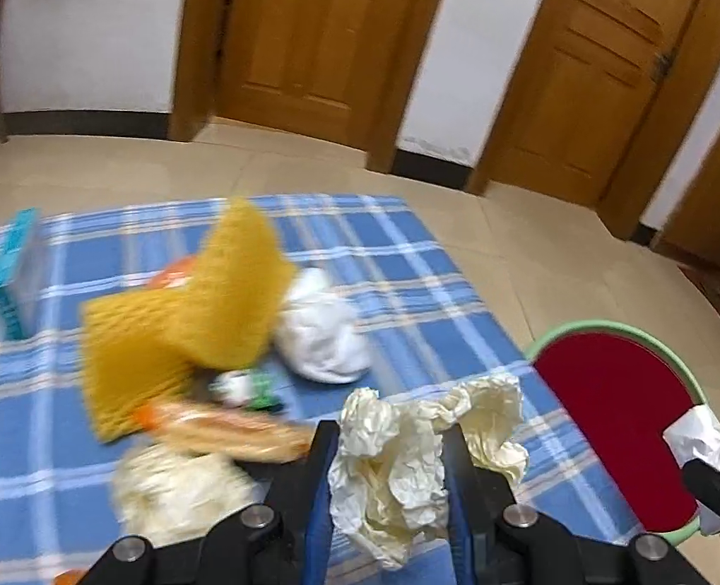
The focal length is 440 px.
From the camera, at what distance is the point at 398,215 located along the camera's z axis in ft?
1.451

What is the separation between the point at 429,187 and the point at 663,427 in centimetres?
156.1

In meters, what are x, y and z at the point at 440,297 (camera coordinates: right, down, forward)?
(0.066, 0.003, 0.353)

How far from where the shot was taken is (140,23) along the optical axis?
1.364 metres

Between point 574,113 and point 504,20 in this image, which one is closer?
point 504,20

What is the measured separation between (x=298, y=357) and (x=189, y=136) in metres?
1.828

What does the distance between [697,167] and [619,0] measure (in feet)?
3.089

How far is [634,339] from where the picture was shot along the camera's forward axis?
39.5cm

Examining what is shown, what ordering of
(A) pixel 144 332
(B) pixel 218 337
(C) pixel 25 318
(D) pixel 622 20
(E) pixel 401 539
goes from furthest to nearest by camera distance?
(D) pixel 622 20 > (C) pixel 25 318 > (B) pixel 218 337 > (A) pixel 144 332 > (E) pixel 401 539

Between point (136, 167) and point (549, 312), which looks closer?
point (549, 312)

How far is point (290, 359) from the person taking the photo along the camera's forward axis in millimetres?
241

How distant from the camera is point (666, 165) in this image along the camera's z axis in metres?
1.689

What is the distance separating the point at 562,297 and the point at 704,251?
146.5 centimetres

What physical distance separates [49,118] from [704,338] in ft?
10.586

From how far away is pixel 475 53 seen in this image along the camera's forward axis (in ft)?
4.834

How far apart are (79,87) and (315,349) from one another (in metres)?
2.034

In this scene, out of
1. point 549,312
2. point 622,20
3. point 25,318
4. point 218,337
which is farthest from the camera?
point 622,20

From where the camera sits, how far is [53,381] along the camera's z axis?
0.706 feet

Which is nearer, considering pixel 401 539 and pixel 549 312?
pixel 401 539

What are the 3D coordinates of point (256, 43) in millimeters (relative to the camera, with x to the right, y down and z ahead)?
(-494, -1147, 1728)

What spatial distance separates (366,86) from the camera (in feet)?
5.876

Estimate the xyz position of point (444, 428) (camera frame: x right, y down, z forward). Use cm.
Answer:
(2.5, 4.0, 12.1)

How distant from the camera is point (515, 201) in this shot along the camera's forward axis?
1957 mm
